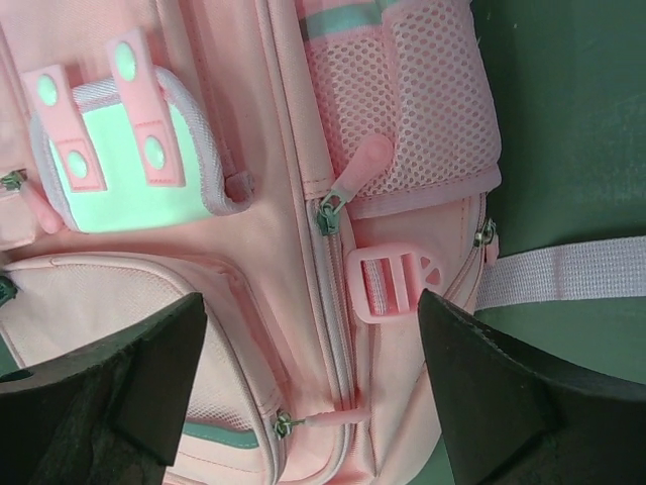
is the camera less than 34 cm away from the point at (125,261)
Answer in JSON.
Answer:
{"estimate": true}
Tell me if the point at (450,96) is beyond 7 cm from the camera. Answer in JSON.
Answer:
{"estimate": true}
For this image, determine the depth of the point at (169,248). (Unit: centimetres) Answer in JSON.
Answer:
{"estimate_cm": 19.1}
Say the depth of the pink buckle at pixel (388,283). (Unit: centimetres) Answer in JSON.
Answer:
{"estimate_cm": 16.6}
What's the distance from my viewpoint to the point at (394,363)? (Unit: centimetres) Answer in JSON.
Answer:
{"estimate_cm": 18.1}
